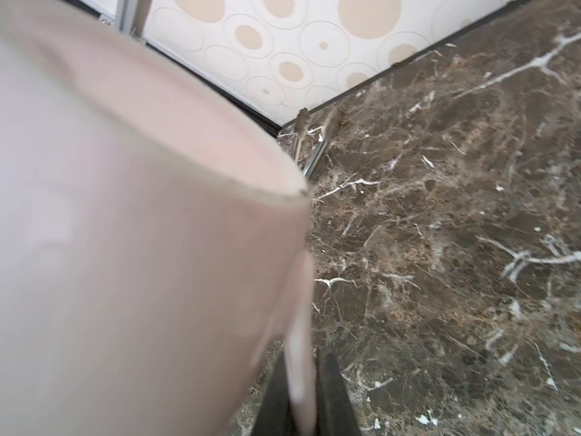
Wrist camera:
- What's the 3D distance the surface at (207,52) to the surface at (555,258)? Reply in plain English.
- roughly 71.0 cm
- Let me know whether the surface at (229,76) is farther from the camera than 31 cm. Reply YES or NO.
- YES
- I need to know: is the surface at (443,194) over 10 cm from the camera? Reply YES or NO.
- YES
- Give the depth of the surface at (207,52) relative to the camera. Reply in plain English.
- I'd say 65.5 cm.
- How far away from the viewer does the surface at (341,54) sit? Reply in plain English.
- I'd estimate 55.8 cm.
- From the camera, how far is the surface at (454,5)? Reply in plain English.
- It's roughly 41.2 cm from the lens.
